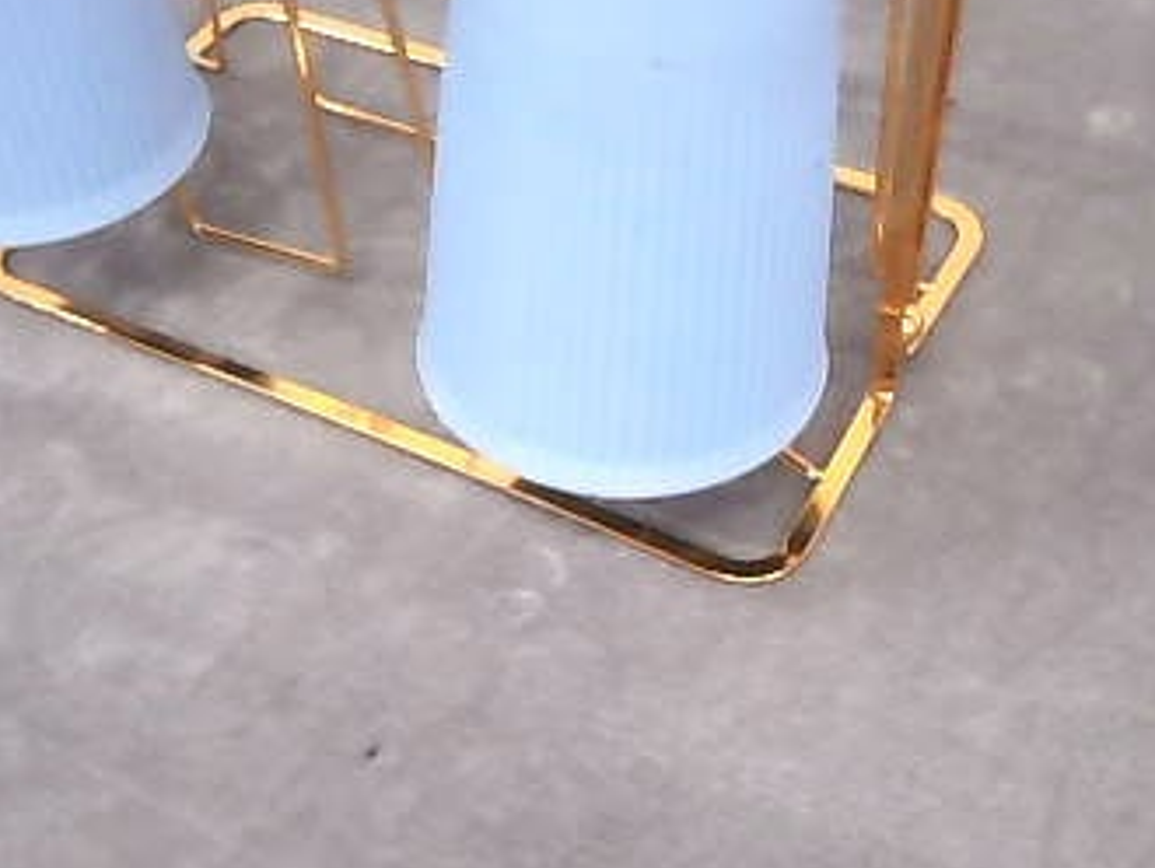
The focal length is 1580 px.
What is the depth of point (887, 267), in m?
0.333
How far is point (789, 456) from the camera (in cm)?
35.1
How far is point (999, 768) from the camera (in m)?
0.304
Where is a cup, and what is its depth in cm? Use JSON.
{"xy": [642, 85], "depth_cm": 24.1}
